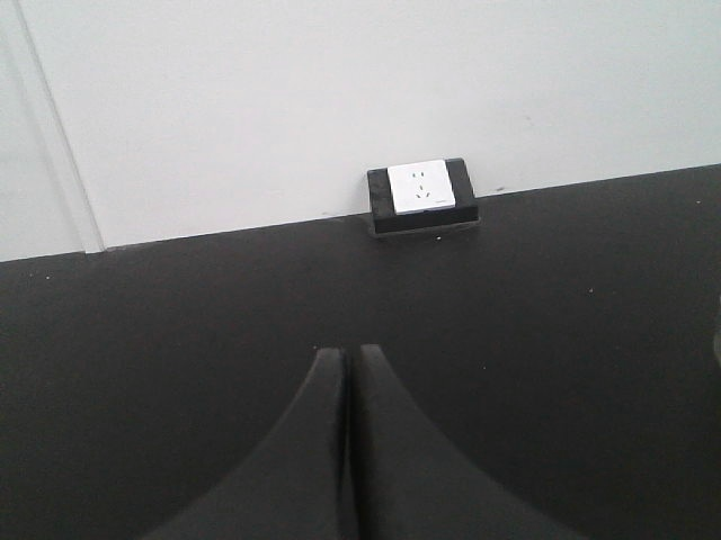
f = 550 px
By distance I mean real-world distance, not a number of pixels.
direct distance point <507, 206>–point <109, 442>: 0.60 m
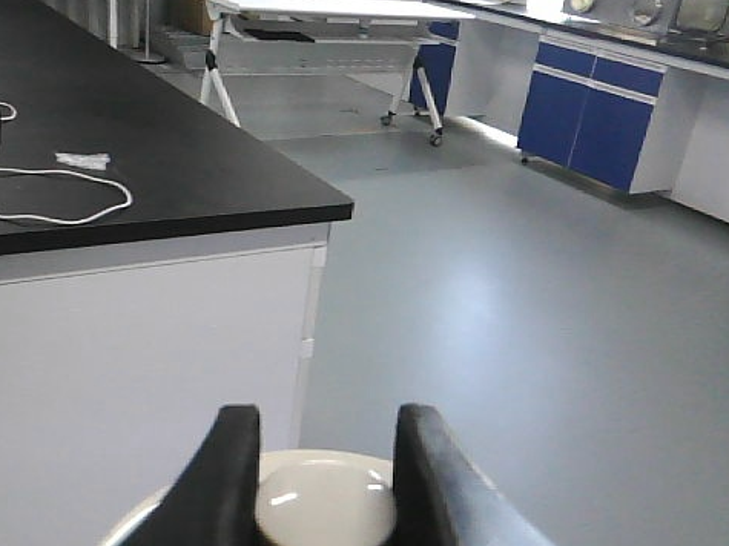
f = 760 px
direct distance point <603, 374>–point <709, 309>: 0.80 m
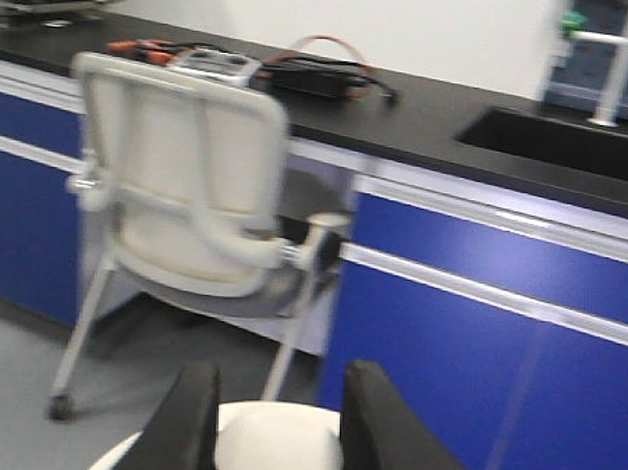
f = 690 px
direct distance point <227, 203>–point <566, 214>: 0.58 m
